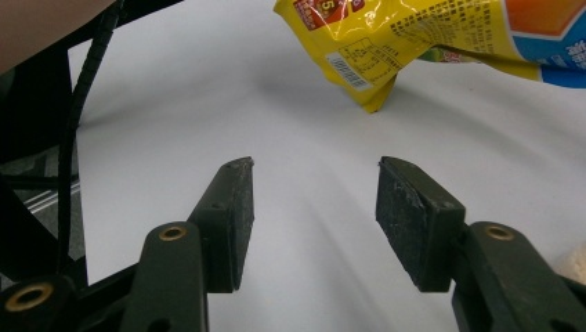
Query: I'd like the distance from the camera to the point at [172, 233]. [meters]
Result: 0.069 m
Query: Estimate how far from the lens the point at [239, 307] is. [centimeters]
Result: 14.8 cm
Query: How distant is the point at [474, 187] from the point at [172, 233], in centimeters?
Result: 15.8 cm
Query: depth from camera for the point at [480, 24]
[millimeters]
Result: 131 mm
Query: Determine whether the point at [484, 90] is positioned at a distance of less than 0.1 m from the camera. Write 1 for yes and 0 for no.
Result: 0
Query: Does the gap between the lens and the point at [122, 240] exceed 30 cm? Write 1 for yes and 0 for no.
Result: 0
